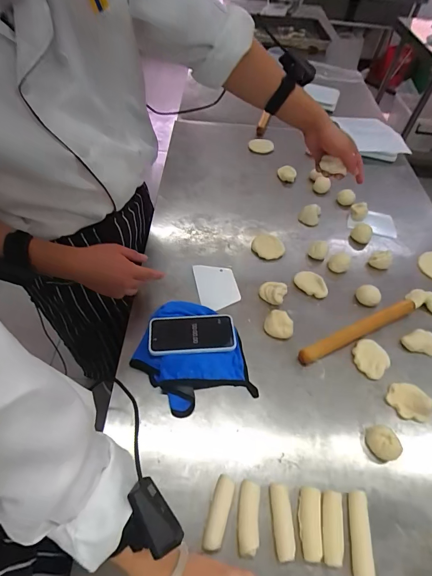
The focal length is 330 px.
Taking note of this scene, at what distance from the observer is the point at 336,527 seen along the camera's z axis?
45.5 cm

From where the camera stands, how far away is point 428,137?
2191 millimetres

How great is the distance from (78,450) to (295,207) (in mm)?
783

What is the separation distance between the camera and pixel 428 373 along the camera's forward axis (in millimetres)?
625

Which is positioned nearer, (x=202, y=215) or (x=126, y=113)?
(x=126, y=113)

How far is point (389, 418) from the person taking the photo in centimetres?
56.7

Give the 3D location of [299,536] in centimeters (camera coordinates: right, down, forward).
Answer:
(11.5, 34.3, 45.6)

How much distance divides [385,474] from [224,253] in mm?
526

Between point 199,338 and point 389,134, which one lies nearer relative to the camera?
point 199,338

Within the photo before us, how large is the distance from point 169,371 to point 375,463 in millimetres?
364

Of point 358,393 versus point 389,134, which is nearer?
point 358,393

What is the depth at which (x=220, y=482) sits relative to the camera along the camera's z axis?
484 millimetres

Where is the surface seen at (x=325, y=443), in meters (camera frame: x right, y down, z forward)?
(0.178, 0.252, 0.534)

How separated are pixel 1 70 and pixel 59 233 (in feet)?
0.84

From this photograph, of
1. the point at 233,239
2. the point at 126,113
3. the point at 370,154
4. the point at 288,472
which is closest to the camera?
the point at 288,472

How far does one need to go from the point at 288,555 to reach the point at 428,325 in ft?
1.68

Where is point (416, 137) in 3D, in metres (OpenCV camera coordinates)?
(1.337, -1.003, 2.205)

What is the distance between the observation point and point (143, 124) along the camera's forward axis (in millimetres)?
638

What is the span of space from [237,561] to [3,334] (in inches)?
16.16

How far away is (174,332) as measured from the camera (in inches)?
23.81

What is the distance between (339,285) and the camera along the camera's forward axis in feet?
2.52

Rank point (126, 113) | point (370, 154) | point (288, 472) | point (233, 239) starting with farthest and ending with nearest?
1. point (370, 154)
2. point (233, 239)
3. point (126, 113)
4. point (288, 472)

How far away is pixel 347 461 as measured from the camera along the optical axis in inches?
20.56
